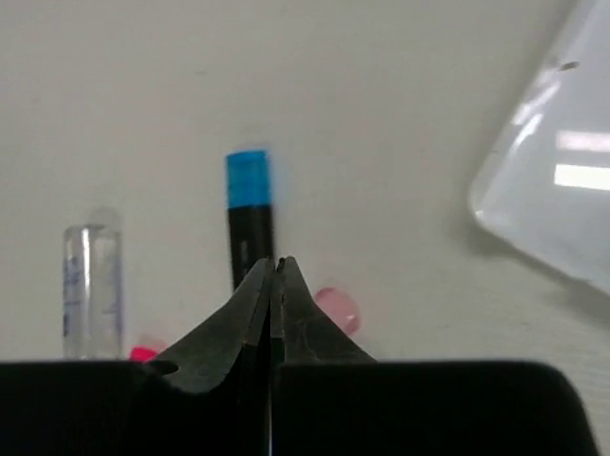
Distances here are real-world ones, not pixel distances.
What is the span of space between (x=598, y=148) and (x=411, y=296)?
0.112 m

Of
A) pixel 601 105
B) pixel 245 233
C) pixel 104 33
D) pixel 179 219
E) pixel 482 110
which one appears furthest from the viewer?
pixel 104 33

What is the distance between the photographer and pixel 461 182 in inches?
10.34

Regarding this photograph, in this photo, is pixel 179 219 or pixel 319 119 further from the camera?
pixel 179 219

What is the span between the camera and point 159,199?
0.332 meters

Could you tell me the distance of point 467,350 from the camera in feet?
0.834

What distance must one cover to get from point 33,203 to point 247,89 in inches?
7.40

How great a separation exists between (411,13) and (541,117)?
91 millimetres

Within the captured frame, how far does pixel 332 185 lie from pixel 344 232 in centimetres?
2.7

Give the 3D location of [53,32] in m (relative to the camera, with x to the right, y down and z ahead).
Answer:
(-0.195, -0.152, 0.389)

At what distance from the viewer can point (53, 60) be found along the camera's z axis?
0.385 meters

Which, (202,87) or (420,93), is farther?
(202,87)

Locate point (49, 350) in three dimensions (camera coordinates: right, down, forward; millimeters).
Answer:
(-176, 84, 355)

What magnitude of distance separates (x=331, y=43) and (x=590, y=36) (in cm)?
13.4

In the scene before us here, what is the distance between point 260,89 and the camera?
0.312 m

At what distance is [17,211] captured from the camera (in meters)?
0.382

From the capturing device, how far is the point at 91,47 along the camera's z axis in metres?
0.371

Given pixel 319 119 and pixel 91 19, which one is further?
pixel 91 19

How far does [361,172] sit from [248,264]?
8.0 cm

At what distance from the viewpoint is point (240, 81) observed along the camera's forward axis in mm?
318

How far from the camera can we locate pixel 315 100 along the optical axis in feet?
0.975

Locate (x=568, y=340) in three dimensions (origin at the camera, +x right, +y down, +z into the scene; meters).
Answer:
(0.119, 0.051, 0.238)

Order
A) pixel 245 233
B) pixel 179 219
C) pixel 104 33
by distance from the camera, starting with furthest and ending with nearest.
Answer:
pixel 104 33 → pixel 179 219 → pixel 245 233
